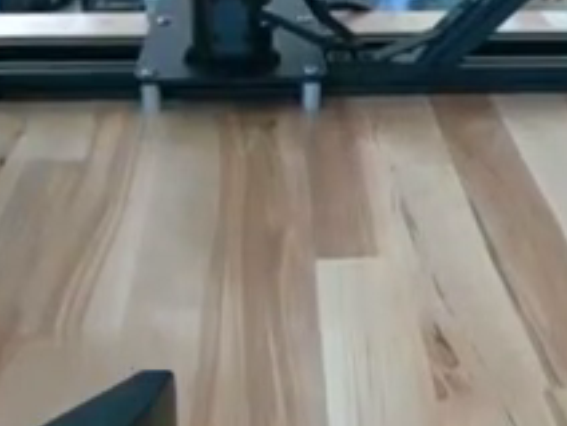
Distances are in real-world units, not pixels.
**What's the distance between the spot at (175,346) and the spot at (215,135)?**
about 21.0 cm

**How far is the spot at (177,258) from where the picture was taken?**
about 43.7 cm

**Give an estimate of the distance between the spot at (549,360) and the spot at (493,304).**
about 4.4 cm

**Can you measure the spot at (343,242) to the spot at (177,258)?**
about 8.4 cm

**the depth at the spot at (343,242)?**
about 44.7 cm

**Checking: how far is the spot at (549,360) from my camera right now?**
about 36.1 cm

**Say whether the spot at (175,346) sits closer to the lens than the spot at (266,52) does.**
yes

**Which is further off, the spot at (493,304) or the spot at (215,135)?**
the spot at (215,135)

